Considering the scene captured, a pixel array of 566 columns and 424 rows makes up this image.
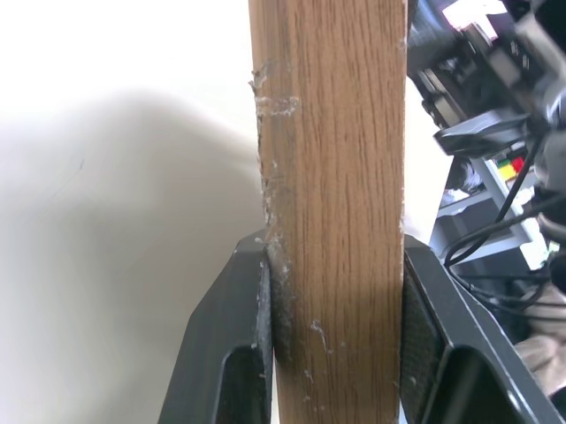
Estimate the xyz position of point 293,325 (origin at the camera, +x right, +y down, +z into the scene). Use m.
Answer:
(0.002, 0.023, 0.070)

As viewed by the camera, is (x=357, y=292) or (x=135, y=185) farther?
(x=135, y=185)

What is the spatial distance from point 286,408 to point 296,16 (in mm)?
81

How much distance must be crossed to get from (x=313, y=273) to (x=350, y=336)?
1.5 centimetres

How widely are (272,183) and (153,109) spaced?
9.9 centimetres

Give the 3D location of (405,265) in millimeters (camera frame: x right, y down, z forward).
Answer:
(26, 11, 73)

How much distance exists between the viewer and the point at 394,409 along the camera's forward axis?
0.234 ft

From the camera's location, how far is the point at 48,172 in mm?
107

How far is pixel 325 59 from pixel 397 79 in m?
0.014

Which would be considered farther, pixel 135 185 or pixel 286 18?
pixel 135 185

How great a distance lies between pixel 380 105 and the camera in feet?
0.212

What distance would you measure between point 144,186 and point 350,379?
96 millimetres

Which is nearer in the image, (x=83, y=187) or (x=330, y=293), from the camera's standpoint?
(x=330, y=293)

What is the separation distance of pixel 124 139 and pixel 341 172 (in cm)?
9.7

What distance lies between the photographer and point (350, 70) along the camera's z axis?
0.210 ft

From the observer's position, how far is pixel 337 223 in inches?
2.59

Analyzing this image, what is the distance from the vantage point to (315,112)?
0.065 meters

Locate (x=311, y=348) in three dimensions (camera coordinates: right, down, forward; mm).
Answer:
(6, 27, 70)

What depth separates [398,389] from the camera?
2.79 inches

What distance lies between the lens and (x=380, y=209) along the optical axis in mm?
66

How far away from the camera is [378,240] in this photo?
66 millimetres
